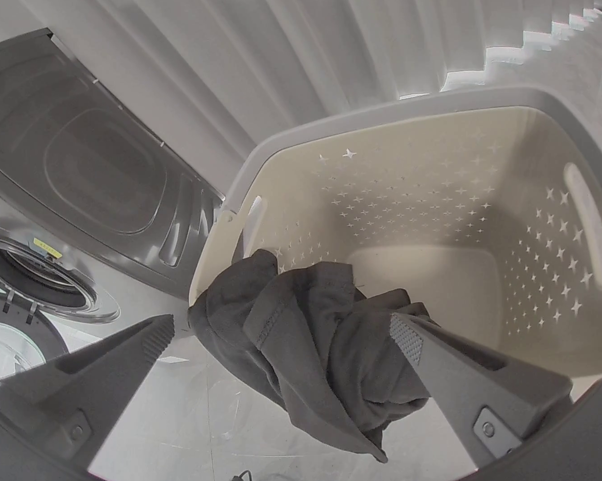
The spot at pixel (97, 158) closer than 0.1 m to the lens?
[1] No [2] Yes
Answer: 1
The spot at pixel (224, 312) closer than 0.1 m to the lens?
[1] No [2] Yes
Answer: 1
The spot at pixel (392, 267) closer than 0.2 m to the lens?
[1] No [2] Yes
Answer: 1
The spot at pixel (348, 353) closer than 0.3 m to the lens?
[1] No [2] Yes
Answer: 2
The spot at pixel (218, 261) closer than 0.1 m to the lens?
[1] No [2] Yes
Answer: 1
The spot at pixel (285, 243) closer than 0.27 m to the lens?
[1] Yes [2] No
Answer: 2
